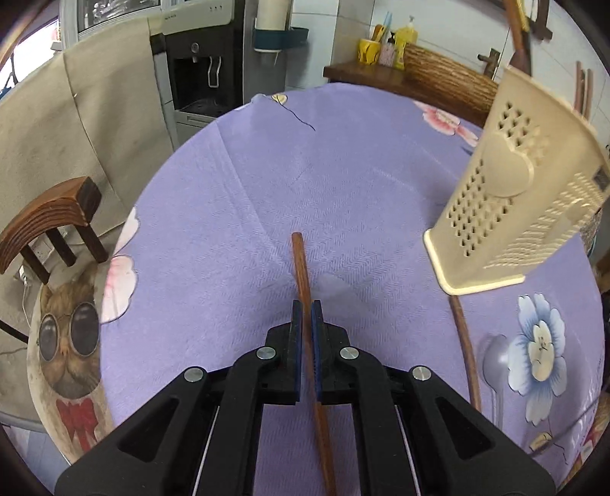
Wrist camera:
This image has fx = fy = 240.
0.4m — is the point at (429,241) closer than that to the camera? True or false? True.
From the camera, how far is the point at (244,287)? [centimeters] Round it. 15cm.
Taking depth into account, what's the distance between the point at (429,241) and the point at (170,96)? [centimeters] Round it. 91cm.
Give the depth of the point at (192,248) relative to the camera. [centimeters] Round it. 16cm.
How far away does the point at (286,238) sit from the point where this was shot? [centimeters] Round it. 17cm.
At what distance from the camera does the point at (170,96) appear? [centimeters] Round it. 61cm.
